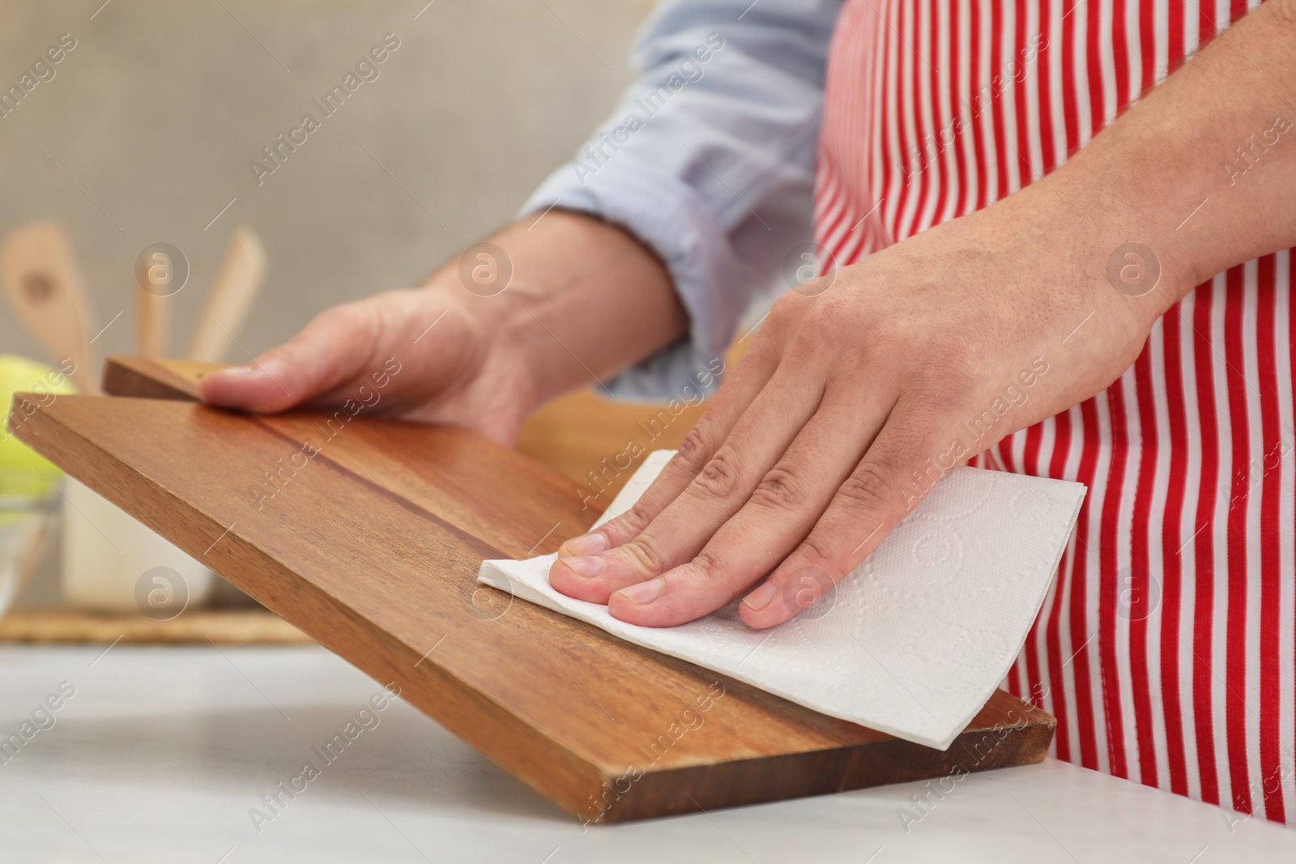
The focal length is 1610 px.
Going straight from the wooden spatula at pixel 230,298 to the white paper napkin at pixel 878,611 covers 44.4 cm.
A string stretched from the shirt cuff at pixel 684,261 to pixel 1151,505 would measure 25.1 cm.
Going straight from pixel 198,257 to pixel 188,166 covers 5.7 cm.
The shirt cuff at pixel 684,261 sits 66.5 cm from the camera.
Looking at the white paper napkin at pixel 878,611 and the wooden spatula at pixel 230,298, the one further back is the wooden spatula.
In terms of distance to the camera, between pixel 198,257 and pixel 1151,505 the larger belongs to pixel 198,257.
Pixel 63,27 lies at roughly 97.8 cm from the camera.
